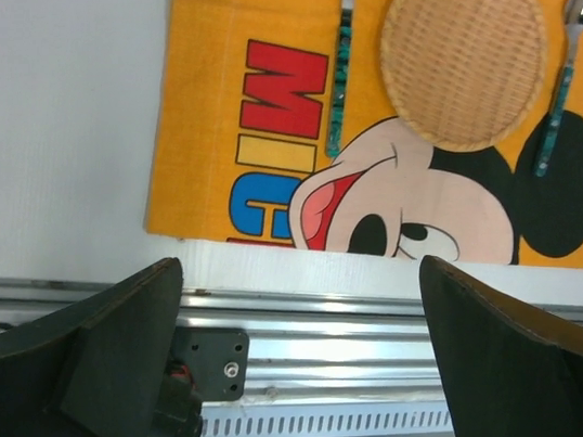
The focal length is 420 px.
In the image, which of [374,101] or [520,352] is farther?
[374,101]

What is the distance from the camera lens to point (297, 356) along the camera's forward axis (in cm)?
42.8

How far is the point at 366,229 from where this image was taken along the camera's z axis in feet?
1.372

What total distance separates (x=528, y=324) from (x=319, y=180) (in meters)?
0.319

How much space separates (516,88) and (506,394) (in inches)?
16.30

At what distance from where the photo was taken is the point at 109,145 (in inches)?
13.77

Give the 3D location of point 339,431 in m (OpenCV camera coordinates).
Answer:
(0.052, 0.227, 0.453)

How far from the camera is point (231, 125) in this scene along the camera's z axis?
36.8 centimetres

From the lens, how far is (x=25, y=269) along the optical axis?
1.156ft

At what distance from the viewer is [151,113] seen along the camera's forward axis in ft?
1.158

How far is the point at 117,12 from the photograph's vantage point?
0.332 metres

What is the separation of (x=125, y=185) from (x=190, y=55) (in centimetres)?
12.2

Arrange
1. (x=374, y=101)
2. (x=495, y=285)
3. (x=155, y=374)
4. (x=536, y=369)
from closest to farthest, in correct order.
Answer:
(x=536, y=369)
(x=155, y=374)
(x=374, y=101)
(x=495, y=285)

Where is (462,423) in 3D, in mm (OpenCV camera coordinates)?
(45, 54, 111)

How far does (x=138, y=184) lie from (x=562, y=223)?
45.9 centimetres

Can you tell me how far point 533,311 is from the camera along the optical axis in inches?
3.65

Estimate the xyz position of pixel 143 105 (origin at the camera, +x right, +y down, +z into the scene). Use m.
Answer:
(-0.123, -0.094, 0.350)

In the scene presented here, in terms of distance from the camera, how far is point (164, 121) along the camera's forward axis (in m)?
0.354

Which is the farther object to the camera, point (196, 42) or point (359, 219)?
point (359, 219)

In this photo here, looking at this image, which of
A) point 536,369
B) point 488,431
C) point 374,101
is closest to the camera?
point 536,369

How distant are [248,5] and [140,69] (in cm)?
10.5

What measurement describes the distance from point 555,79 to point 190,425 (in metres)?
0.476

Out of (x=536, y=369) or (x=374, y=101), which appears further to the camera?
(x=374, y=101)
